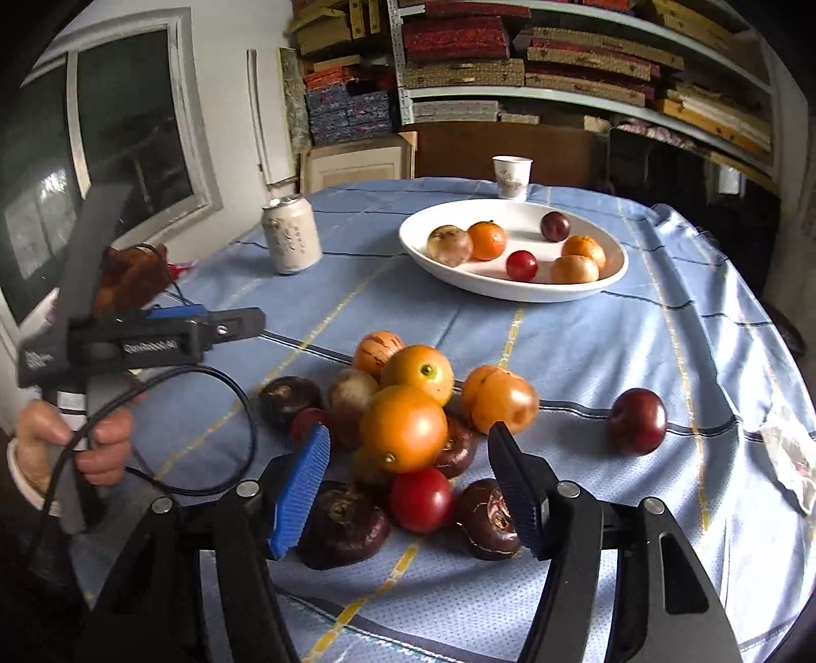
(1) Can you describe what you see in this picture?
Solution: A table with a blue cloth holds a pile of round fruits and vegetables, a white dish with more of them, a can and a cup, while a hand holds a black gripper device on the left and shelves of boxes stand behind.
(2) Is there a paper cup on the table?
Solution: Yes, a paper cup stands behind the white dish.
(3) need width of the orange tomato-like fruit @ [403, 427]
Answer in m. Answer in a sentence.
Solution: The span of the orange tomato-like fruit @ [403, 427] from edge to edge is 0.038m.
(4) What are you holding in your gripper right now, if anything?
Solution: Nothing clearly held; the jaws are open.
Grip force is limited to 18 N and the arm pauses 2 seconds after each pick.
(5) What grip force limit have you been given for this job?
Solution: My grip force limit is 18 N.
